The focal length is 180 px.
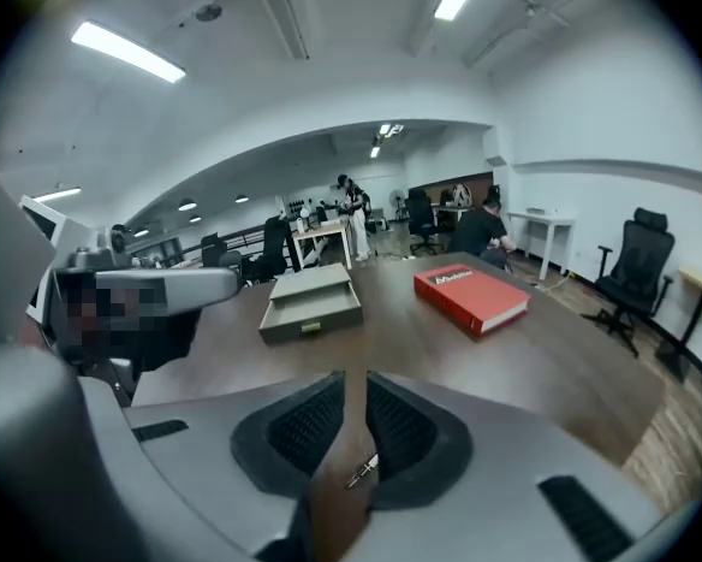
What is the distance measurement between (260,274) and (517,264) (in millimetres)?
3470

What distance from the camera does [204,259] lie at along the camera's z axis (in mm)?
2294

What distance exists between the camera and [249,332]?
0.425 meters

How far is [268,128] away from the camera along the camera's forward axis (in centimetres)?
189.9

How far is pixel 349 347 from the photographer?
33.1cm

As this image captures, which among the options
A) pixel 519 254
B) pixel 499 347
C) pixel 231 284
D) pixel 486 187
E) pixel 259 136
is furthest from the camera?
pixel 486 187

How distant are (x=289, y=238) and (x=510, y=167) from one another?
3528 mm

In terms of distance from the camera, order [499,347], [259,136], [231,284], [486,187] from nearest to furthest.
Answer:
[231,284], [499,347], [259,136], [486,187]

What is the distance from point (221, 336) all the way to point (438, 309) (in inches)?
21.90

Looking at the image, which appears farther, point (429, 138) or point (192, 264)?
point (429, 138)

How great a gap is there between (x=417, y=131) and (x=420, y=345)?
18.531 ft

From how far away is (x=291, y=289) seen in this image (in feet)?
1.704

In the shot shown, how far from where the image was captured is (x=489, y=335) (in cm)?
27.5

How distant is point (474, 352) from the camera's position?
254 millimetres

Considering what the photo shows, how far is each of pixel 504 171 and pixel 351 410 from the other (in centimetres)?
352.1

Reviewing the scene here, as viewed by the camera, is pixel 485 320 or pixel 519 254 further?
pixel 519 254

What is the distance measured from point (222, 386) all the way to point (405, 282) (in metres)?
0.527

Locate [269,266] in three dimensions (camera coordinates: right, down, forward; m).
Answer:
(-1.047, -0.189, 2.237)

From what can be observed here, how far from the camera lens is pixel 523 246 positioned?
217.4 cm

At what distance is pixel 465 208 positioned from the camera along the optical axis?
276.7 centimetres

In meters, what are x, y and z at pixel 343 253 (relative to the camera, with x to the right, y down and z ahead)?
(-0.169, -0.598, 3.887)

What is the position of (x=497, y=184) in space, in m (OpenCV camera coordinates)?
(2.293, -1.542, 2.199)

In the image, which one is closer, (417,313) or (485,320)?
(485,320)
